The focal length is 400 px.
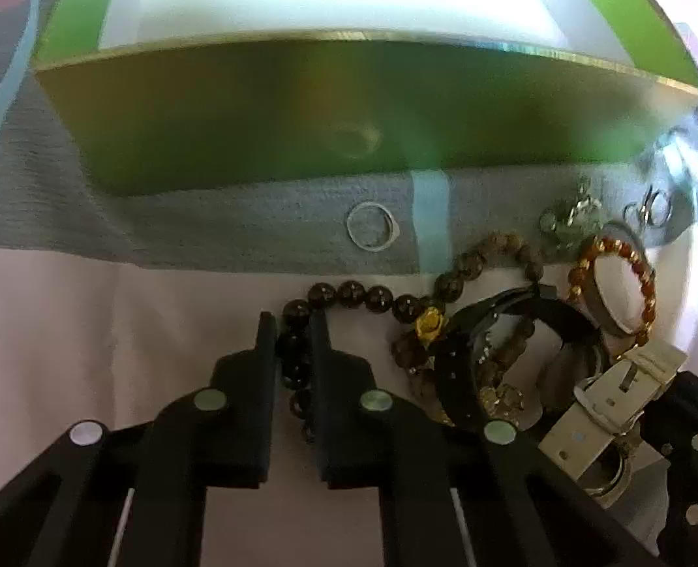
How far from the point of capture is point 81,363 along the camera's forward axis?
11.3cm

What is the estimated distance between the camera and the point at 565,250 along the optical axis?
0.164 metres

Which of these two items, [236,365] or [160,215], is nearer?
[236,365]

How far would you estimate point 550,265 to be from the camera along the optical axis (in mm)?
160

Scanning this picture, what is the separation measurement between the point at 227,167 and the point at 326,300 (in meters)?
0.055

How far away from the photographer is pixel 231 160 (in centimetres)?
12.1

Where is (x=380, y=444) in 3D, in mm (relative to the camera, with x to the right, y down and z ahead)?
(7, 33, 77)

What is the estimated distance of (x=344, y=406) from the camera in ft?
0.282

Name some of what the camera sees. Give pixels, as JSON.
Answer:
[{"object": "brown wooden-bead bracelet", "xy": [499, 258]}]

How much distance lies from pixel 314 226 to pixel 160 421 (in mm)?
90

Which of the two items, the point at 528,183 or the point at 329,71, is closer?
the point at 329,71

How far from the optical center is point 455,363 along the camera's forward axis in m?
0.119

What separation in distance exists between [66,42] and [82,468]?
10.7cm

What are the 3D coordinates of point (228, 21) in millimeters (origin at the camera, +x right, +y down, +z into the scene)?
(-55, -125, 156)

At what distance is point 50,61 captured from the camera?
6.1 cm

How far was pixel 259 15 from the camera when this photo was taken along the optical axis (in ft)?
0.525

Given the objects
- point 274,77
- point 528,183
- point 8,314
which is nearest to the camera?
point 274,77

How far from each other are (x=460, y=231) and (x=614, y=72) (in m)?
0.087
